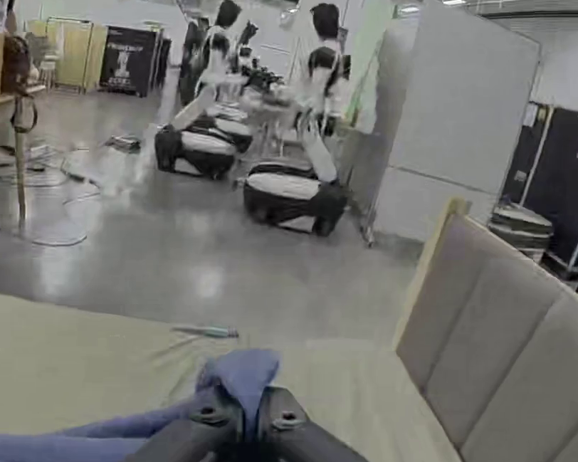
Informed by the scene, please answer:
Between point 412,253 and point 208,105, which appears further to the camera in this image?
point 208,105

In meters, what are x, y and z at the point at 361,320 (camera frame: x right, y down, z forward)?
(0.355, 0.437, 1.933)

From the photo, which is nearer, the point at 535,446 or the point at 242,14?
the point at 535,446

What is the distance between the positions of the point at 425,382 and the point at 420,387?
0.91 inches

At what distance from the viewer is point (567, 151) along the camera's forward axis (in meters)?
3.195

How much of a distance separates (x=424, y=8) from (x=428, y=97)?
610mm

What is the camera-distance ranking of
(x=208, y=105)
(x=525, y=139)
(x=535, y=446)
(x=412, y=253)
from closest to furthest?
(x=535, y=446)
(x=412, y=253)
(x=208, y=105)
(x=525, y=139)

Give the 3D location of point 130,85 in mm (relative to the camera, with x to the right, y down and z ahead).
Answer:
(-2607, -2405, 6077)

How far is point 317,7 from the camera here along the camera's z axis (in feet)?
7.849

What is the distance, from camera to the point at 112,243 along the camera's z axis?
202.0 cm

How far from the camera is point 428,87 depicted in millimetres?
2537

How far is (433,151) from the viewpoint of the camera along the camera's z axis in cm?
269.6

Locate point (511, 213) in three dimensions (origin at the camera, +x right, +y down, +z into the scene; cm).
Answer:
(191.8, -13.1, 316.8)

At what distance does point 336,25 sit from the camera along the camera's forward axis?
241.2 cm

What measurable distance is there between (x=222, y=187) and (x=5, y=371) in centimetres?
278.9

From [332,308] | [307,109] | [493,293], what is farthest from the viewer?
[307,109]

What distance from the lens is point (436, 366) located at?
0.744 meters

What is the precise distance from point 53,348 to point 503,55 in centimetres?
303.1

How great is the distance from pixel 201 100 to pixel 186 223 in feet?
4.298

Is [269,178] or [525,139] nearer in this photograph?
[269,178]

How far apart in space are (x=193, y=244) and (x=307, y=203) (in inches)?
31.57

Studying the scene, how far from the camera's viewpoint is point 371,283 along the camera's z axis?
2324mm

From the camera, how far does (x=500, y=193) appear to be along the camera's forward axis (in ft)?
9.238
